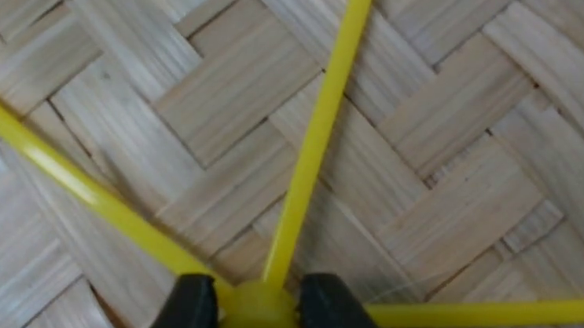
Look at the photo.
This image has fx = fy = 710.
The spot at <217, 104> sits 13.9 cm from the camera.
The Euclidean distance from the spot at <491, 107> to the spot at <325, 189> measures 3.6 cm.
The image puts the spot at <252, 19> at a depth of 14.0 cm.
